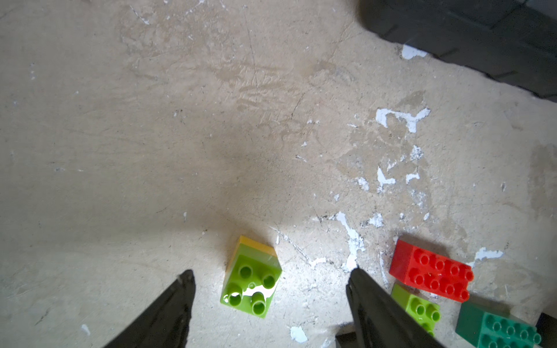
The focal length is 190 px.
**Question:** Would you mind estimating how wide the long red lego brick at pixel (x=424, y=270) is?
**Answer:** around 0.031 m

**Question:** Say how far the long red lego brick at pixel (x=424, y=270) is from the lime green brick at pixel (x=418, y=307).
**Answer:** around 0.029 m

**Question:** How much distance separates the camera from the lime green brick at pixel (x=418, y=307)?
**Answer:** around 0.165 m

